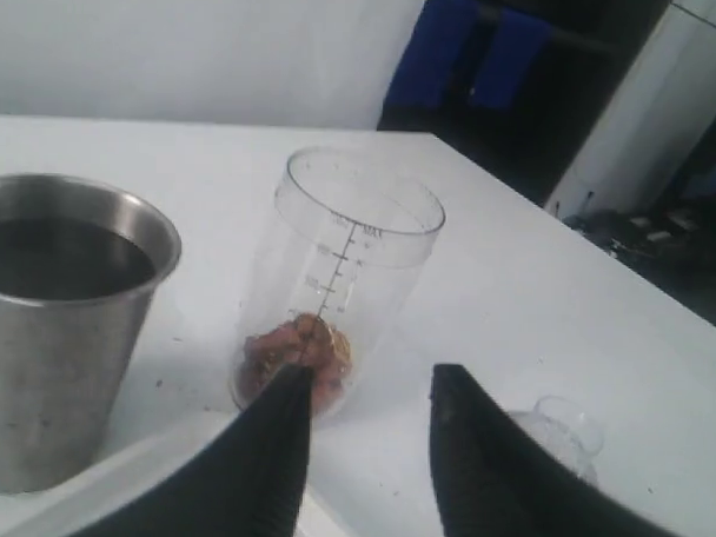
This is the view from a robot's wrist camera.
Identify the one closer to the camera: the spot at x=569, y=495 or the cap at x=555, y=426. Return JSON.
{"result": "spot at x=569, y=495"}
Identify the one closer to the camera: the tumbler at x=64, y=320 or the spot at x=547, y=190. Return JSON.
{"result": "tumbler at x=64, y=320"}
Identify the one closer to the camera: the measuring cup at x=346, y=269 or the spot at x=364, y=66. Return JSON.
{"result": "measuring cup at x=346, y=269"}
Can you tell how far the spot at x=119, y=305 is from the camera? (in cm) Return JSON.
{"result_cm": 21.4}
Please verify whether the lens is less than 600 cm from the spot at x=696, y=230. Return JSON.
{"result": true}
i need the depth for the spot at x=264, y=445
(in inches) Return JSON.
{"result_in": 3.3}
